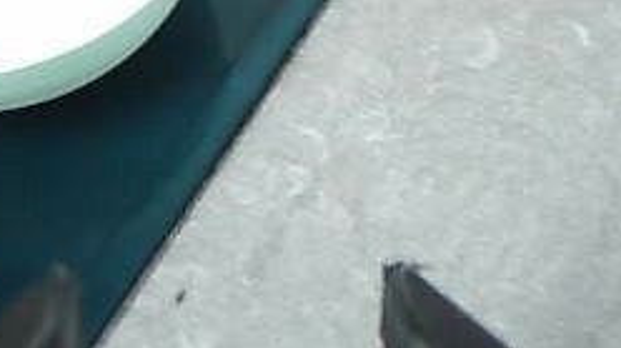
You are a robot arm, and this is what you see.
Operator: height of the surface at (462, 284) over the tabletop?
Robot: 0.0 cm.
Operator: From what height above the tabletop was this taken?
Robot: 28.9 cm.
